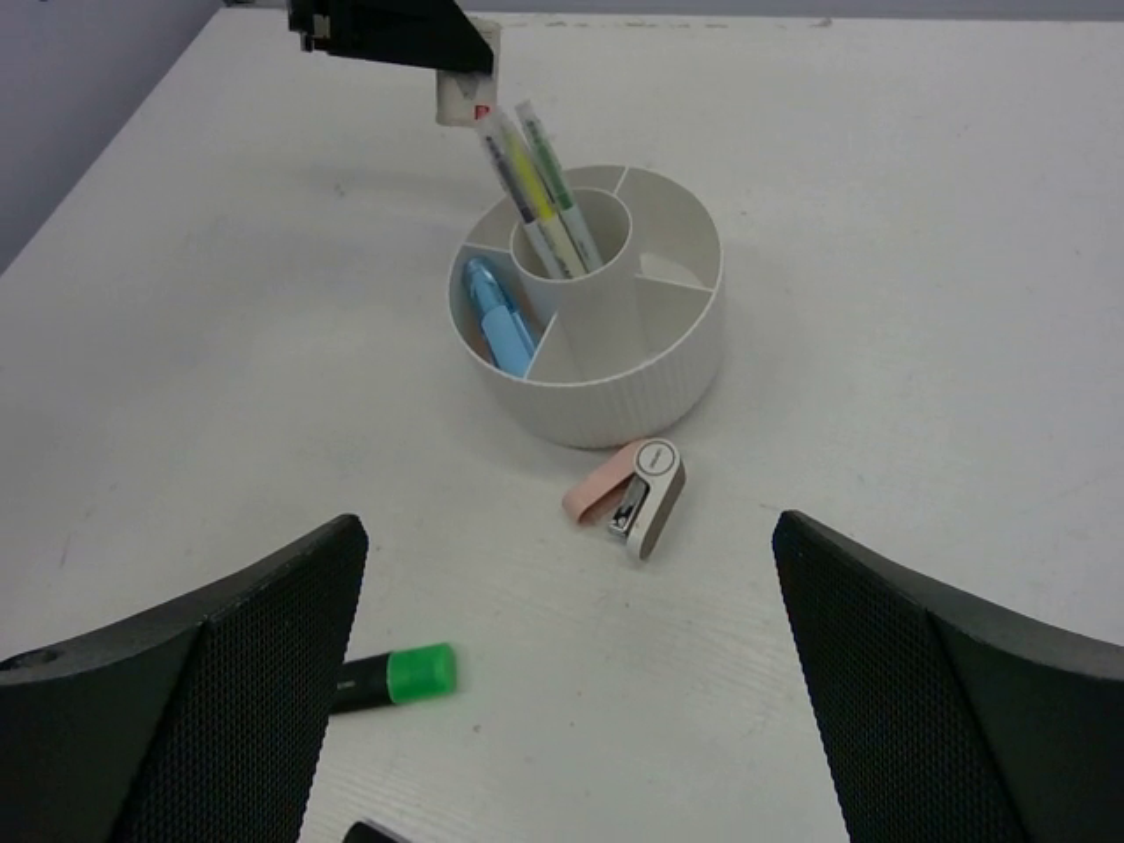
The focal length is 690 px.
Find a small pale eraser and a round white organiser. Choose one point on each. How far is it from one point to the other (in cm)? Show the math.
Small pale eraser: pixel (466, 95), depth ≈ 36.0 cm
Round white organiser: pixel (629, 350), depth ≈ 37.4 cm
Gap in the image plane ≈ 15.8 cm
Depth gap = 37.4 - 36.0 = 1.4 cm
Distance = √(gap in the image plane² + depth gap²) = √(15.8² + 1.4²) = 15.9 cm
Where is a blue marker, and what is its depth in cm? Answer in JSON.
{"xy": [510, 338], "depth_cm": 36.6}
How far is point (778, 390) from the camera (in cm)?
41.1
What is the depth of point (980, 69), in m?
0.495
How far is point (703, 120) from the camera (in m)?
0.529
